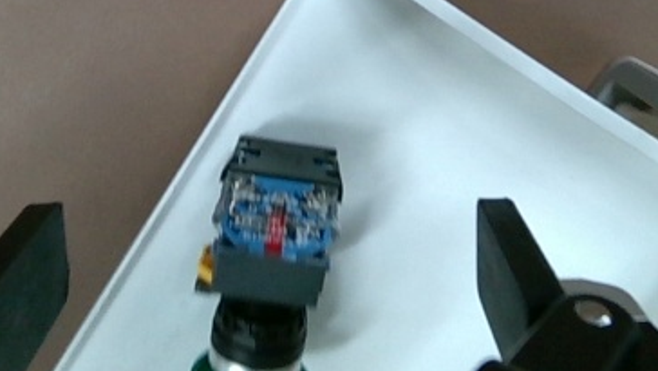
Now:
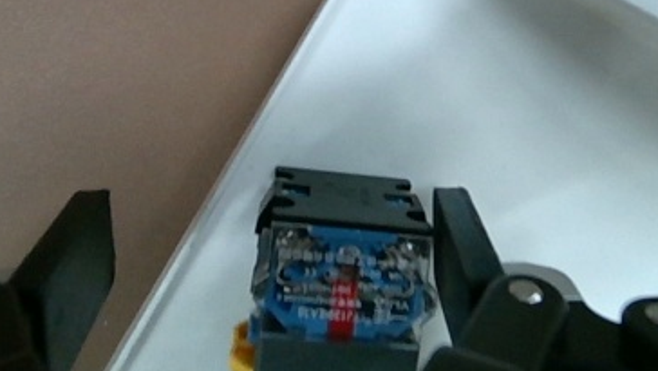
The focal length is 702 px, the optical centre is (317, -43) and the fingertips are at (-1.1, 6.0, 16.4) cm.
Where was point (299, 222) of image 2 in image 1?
[247, 173]
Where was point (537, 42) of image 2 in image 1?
[424, 55]
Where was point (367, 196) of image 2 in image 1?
[301, 158]
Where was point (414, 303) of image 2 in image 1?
[325, 232]
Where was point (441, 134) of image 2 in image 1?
[357, 116]
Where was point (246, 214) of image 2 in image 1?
[215, 164]
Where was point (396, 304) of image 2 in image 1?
[311, 233]
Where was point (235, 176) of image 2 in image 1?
[208, 141]
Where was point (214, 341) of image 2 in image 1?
[191, 254]
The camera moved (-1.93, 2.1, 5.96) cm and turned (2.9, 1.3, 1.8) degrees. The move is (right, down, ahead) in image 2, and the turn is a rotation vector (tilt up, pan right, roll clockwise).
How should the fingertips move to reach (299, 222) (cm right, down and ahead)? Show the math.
Same point in image 1: (247, 173)
Lens distortion: small
With the camera's turn undone = (247, 173) rotated by (-2.9, -1.3, -1.8) degrees = (237, 216)
Shift in x = 237 - 299 = -62 px
Pixels from centre = 237 - 317 = -80 px
Depth = (focal length × move right - pixels from centre × move ahead) / shift = (702 × (-1.93) - (-80) × 5.96) / (-62) = (-1354.86 - (-476.8)) / (-62) = -878.06 / (-62) = 14.2 cm
Right of the camera = (x - centre x) × depth / focal length = (299 - 317) × 14.2 / 702 = -0.4 cm
Down from the camera = (y - centre y) × depth / focal length = (222 - (-43)) × 14.2 / 702 = 5.4 cm
From the fingertips = (right, down, depth) - fingertips = (-0.4, 5.4, 14.2) - (-1.1, 6.0, 16.4) = (0.7, -0.6, -2.2) cm
Is that point where the fingertips would close? yes
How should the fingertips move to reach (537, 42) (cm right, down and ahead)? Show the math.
Same point in image 1: (424, 55)
Lens distortion: small
With the camera's turn undone = (424, 55) rotated by (-2.9, -1.3, -1.8) degrees = (412, 88)
Shift in x = 412 - 537 = -125 px
Pixels from centre = 412 - 317 = 95 px
Depth = (focal length × move right - pixels from centre × move ahead) / shift = (702 × (-1.93) - 95 × 5.96) / (-125) = (-1354.86 - 566.2) / (-125) = -1921.06 / (-125) = 15.4 cm
Right of the camera = (x - centre x) × depth / focal length = (537 - 317) × 15.4 / 702 = 4.8 cm
Down from the camera = (y - centre y) × depth / focal length = (42 - (-43)) × 15.4 / 702 = 1.9 cm
From the fingertips = (right, down, depth) - fingertips = (4.8, 1.9, 15.4) - (-1.1, 6.0, 16.4) = (5.9, -4.1, -1.0) cm
Is that point where the fingertips would close? no
